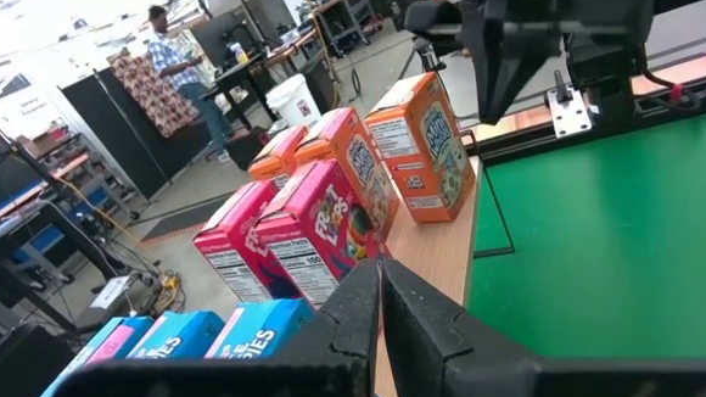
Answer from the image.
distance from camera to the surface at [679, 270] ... 15.5 inches.
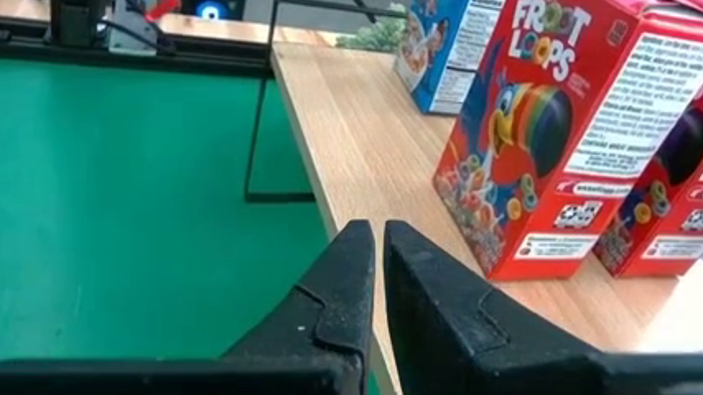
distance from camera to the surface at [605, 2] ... 6.9 inches.
